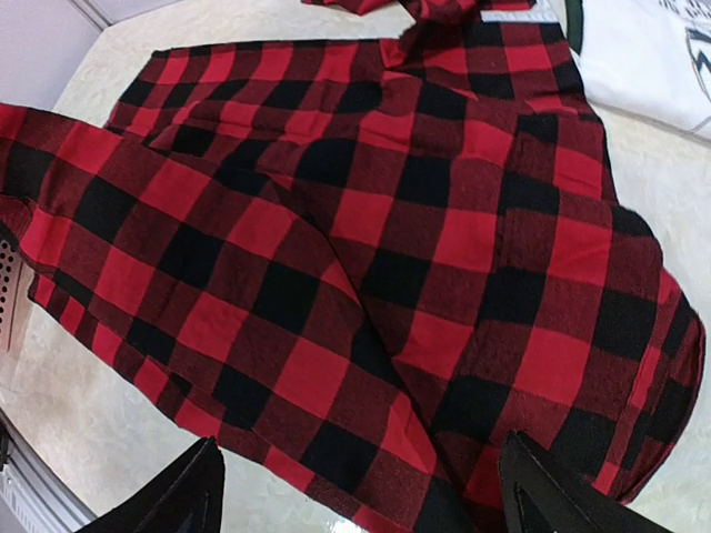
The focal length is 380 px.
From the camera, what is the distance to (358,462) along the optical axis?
7.47 inches

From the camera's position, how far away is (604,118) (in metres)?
0.25

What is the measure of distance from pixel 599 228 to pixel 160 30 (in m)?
0.64

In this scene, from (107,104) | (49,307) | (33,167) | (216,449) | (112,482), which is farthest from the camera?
(107,104)

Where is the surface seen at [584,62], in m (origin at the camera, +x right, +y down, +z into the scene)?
(0.188, -0.168, 0.244)

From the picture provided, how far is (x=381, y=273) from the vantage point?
0.838 feet

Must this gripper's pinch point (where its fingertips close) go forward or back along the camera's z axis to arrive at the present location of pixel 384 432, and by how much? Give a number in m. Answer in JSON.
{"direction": "forward", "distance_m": 0.097}

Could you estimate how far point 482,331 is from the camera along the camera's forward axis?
0.22 metres

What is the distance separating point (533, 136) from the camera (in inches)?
9.70

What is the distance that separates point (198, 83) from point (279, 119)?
0.15m

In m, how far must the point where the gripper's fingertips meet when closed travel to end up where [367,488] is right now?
0.11

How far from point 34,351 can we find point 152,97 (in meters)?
0.36

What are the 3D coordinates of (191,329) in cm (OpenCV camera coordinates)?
(-11.3, 4.4, 24.1)

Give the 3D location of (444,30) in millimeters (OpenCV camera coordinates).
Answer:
(80, -214, 295)

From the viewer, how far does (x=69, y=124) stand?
20.8cm

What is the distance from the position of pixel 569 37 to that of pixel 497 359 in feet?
0.97

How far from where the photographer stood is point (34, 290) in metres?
0.36

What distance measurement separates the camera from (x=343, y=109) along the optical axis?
12.19 inches

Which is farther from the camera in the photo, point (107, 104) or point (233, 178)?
point (107, 104)

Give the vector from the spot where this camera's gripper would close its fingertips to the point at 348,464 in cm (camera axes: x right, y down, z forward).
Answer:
(-0.6, 5.9, 9.9)

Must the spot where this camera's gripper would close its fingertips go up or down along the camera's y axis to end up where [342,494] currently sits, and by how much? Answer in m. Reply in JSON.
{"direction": "down", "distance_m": 0.098}

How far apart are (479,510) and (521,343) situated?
4.24 inches

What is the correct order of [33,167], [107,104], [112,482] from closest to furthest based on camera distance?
1. [33,167]
2. [112,482]
3. [107,104]

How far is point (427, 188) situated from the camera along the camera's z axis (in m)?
0.27
